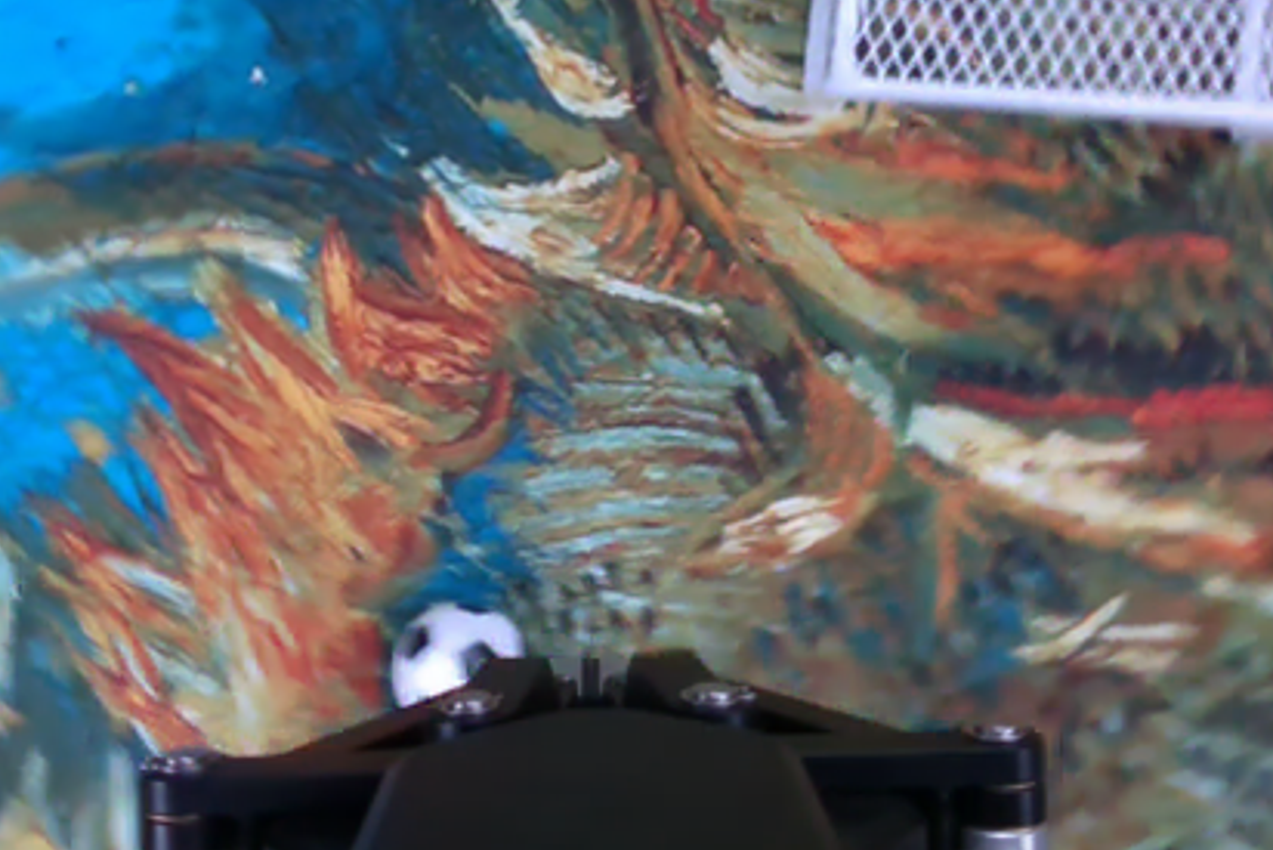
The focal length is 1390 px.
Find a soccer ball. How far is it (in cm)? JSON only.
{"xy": [455, 638], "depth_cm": 36.1}
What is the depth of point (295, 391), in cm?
39.0
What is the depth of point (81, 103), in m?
0.385
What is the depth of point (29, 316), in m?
0.392
